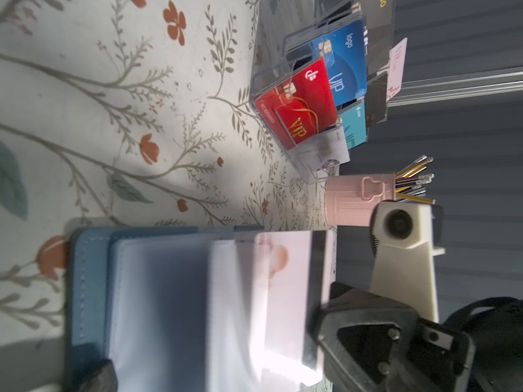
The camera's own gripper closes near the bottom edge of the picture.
1. how far is the pink pencil cup near [354, 193] away from the gripper tips
Answer in centimeters. Return JSON.
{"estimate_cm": 44}
